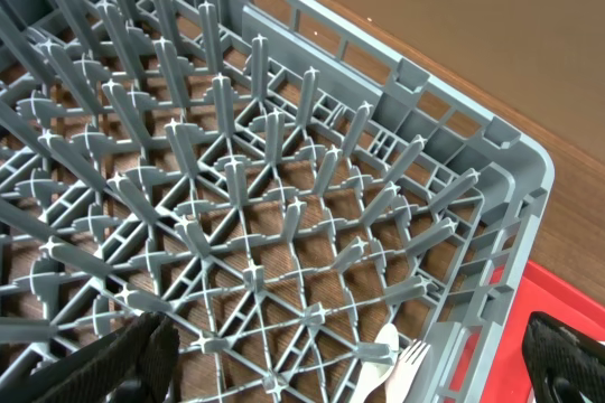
(1) To move the white fork near (405,361) away from the middle of the image, do I slide it left or right?
Solution: Right.
(2) A person stands in front of the camera, facing it. Which of their hands, right or left, is farther from the white fork near (405,361)?
Solution: Right.
